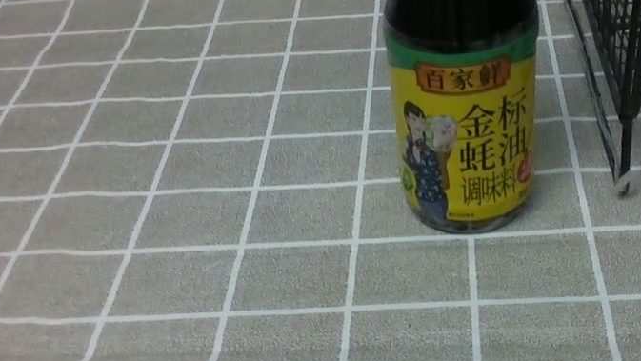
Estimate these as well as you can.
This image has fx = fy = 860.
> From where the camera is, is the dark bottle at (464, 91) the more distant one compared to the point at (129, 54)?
no
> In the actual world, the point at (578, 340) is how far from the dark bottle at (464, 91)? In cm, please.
around 10.1 centimeters
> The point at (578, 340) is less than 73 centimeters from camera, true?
yes
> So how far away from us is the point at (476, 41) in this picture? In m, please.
around 0.308 meters
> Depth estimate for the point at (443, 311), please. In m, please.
around 0.326 meters
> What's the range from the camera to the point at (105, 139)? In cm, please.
around 45.9 centimeters
